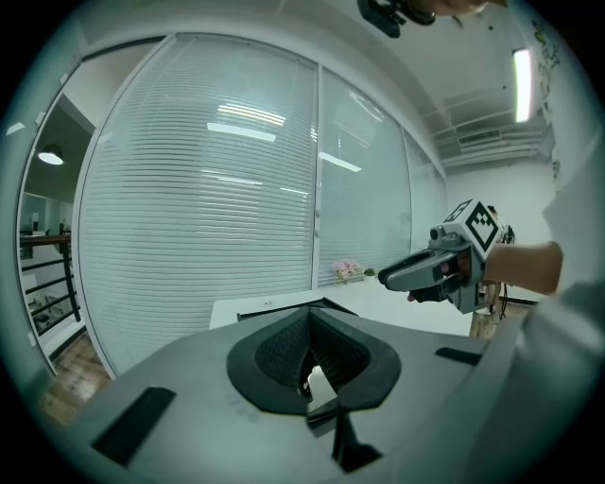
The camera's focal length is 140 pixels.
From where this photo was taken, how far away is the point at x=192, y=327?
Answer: From where the picture was taken, the point at x=192, y=327 is about 42.8 centimeters away.
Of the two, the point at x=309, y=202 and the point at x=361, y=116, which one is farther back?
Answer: Of the two, the point at x=309, y=202 and the point at x=361, y=116, the farther is the point at x=361, y=116.
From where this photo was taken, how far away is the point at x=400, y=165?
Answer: From the look of it, the point at x=400, y=165 is 109.8 centimeters from the camera.
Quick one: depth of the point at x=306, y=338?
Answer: In this image, the depth of the point at x=306, y=338 is roughly 9.8 centimeters.
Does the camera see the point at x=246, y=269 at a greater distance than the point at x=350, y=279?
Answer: no
